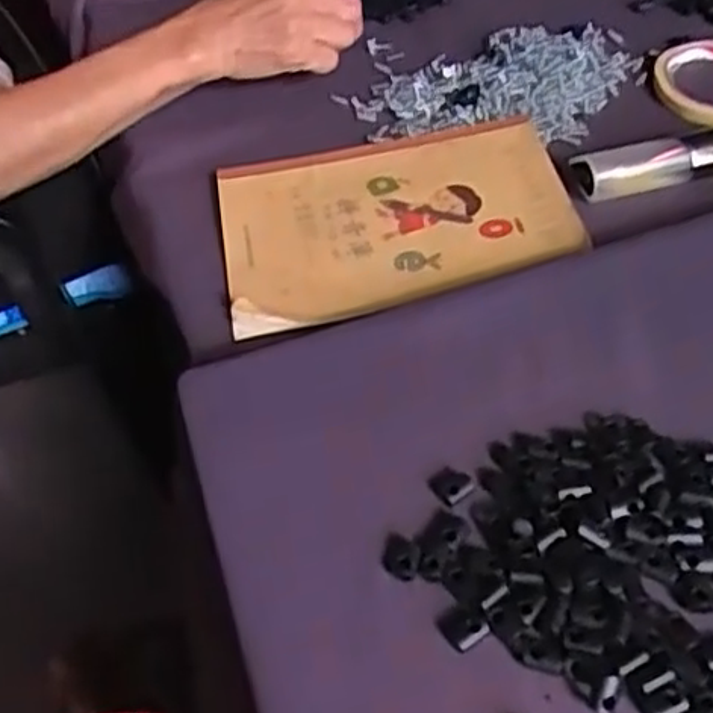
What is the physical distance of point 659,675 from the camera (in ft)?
1.125

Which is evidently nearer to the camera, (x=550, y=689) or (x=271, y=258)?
(x=550, y=689)

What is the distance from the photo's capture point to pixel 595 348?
0.452 meters

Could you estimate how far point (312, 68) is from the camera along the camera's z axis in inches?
26.09

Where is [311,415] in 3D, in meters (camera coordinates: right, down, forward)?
(-0.022, 0.028, 0.448)

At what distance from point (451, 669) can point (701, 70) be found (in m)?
0.491

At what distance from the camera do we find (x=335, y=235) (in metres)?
0.566

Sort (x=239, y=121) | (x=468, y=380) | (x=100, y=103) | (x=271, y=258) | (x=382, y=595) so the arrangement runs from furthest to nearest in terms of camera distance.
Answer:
(x=239, y=121) → (x=100, y=103) → (x=271, y=258) → (x=468, y=380) → (x=382, y=595)

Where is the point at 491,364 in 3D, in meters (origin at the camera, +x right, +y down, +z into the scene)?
(0.066, 0.004, 0.455)

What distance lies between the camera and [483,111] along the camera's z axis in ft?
2.098

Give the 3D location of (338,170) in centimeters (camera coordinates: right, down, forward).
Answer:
(-1.2, -12.2, 60.6)

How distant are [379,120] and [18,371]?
429mm

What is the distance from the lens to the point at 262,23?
63.1 cm

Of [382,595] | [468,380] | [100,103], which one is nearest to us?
[382,595]

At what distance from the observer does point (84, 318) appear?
84.5cm

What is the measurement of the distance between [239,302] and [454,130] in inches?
8.29

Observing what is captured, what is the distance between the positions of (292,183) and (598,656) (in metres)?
0.360

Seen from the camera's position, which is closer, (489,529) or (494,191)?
(489,529)

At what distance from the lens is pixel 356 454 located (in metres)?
0.428

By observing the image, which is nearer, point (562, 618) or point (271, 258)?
point (562, 618)

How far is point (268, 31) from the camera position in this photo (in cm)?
63.1

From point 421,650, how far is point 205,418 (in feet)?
0.512

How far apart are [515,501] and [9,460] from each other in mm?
833
